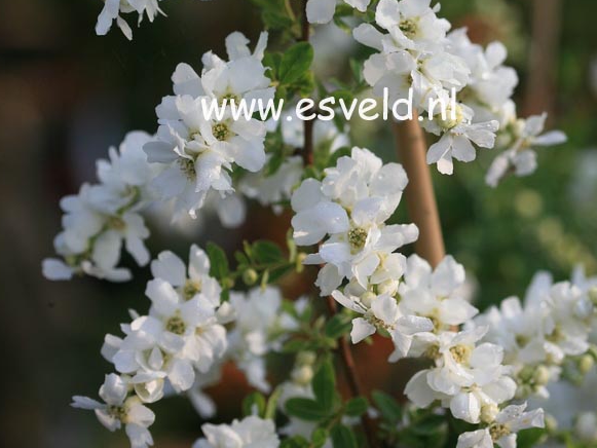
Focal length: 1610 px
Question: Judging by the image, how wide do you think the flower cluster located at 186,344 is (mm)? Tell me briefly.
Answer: roughly 49 mm

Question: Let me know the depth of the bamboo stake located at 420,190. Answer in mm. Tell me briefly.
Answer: Estimated at 634 mm.

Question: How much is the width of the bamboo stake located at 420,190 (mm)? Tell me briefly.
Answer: Around 11 mm across.

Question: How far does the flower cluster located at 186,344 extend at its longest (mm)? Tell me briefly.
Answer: 76 mm.

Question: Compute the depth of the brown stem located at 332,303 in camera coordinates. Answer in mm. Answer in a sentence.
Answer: I'd say 618 mm.

